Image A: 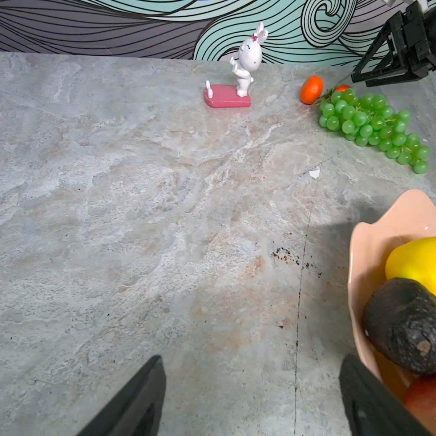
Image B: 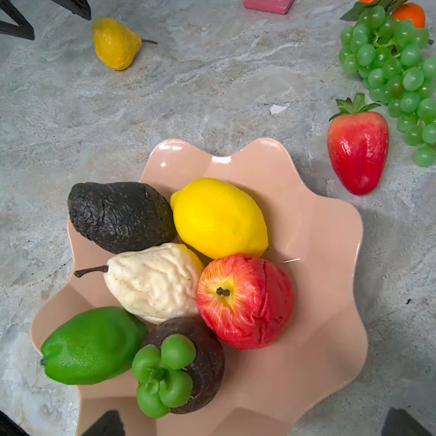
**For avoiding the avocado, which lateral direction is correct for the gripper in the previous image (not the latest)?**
left

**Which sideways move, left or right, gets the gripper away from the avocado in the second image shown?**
right

